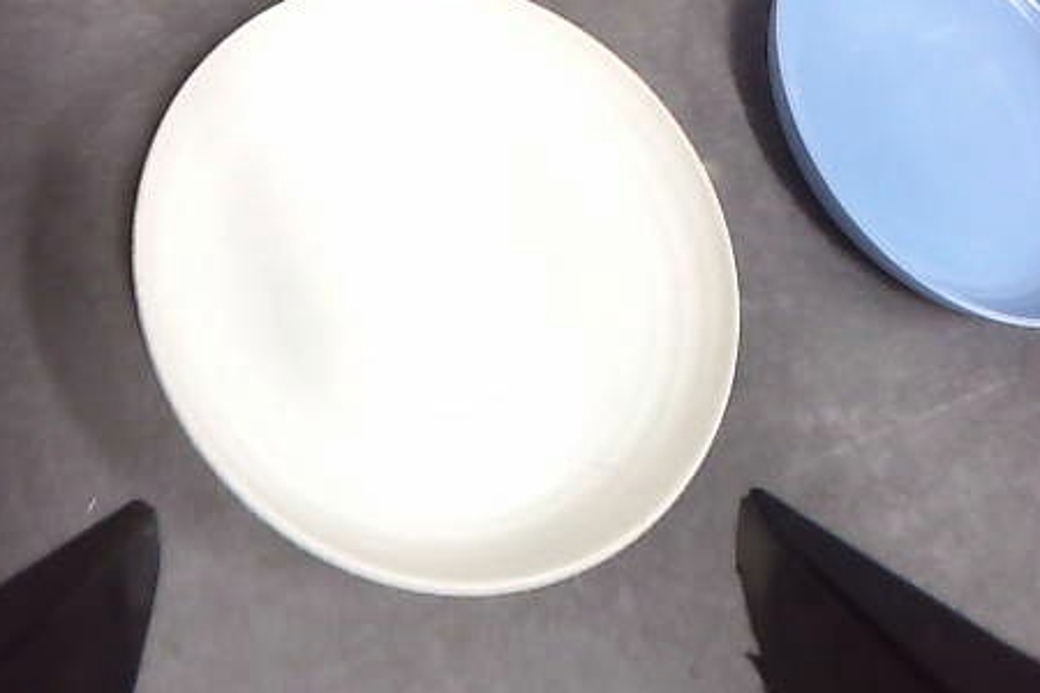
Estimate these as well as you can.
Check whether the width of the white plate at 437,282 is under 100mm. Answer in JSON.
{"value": false}
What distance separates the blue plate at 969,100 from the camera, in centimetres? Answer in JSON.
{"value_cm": 47}
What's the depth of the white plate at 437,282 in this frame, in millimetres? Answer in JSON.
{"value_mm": 350}
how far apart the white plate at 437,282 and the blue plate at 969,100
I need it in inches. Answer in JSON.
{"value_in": 11}
